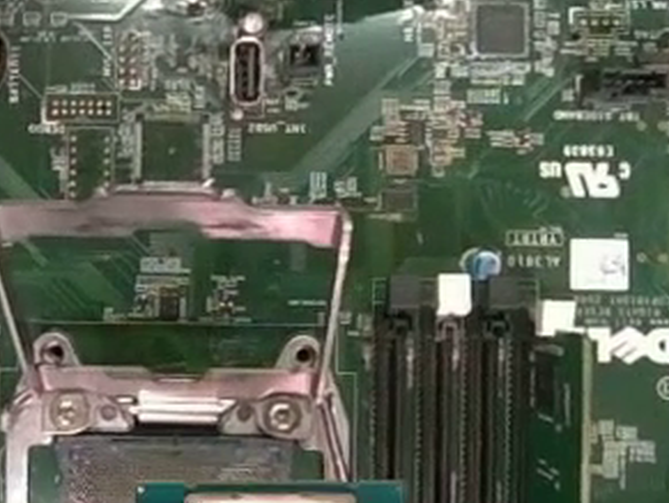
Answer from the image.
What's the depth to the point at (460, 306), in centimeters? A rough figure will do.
19
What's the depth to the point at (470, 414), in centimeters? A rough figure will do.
21
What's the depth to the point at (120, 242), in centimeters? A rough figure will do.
20
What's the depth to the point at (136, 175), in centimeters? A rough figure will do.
20
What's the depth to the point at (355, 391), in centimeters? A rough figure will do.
21
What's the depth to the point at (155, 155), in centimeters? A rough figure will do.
20
